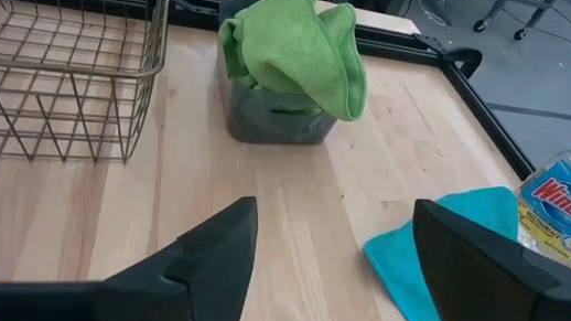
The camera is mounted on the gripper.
Query: What's the lateral misalignment of the smoky grey tub located at (279, 119) relative to the jaws? Report lengths in cm. Use signs: + is right.
Result: -3.8
Query: How far away along the pointing direction is the smoky grey tub located at (279, 119) from the gripper fingertips? Report lengths in cm.
Result: 27.1
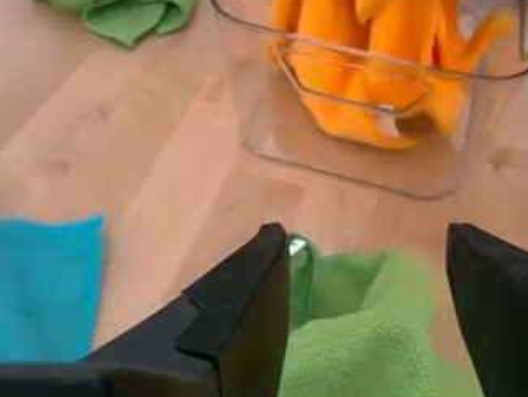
Query: What's the lateral misalignment of the bright green towel located at (386, 353) relative to the jaws? Report lengths in cm. Use signs: + is right.
Result: 1.3
Query: How far away along the pointing direction is the bright green towel located at (386, 353) from the gripper fingertips? Report lengths in cm.
Result: 4.5
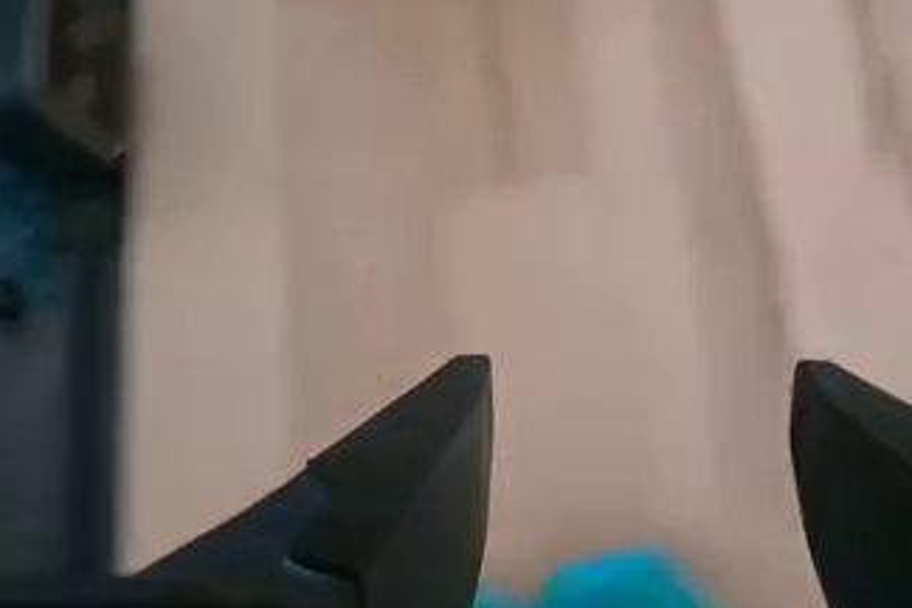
Query: What's the lateral misalignment of the black frame rail located at (80, 144) relative to the jaws? Report lengths in cm. Count right as positive.
Result: -14.3
Query: How far away along the pointing direction is the black frame rail located at (80, 144) from the gripper fingertips? Report lengths in cm.
Result: 14.5
